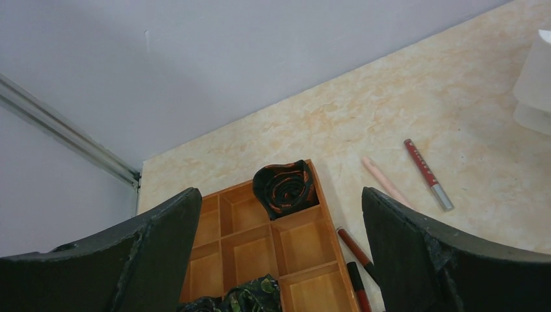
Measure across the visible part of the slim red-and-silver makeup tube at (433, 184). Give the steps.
True size ≈ 13.2 cm
Endpoints: (405, 140), (450, 210)
Apparent size = √((450 − 405)² + (210 − 140)²) = 83 px
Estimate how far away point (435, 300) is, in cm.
7.7
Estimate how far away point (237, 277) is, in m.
0.440
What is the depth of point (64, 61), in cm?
47.7
